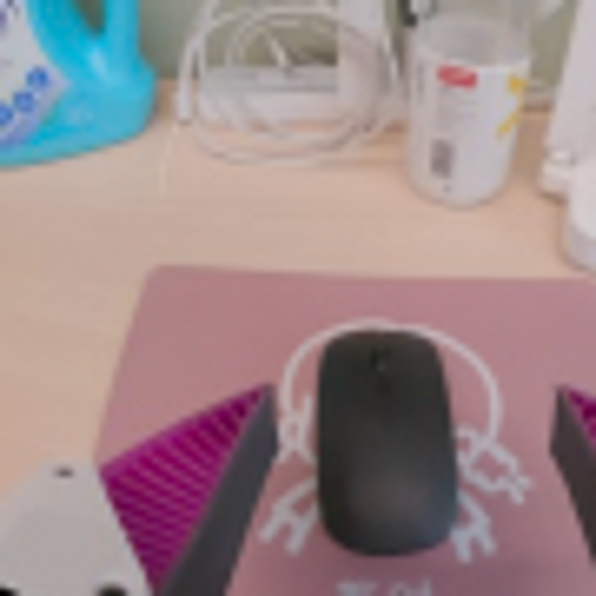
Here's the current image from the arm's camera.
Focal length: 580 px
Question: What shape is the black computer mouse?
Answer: It is an elongated rectangle with rounded corners.

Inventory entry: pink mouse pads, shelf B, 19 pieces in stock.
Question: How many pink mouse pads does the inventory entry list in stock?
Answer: 19 pieces

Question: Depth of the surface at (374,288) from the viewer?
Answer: 12.4 inches.

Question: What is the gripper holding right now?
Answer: The gripper isn't holding anything; its jaws are open.

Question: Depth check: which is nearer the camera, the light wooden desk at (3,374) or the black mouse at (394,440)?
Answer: The black mouse.

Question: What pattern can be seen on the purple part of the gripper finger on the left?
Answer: Parallel ridges or stripes

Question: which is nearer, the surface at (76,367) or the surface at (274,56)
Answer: The surface at (76,367).

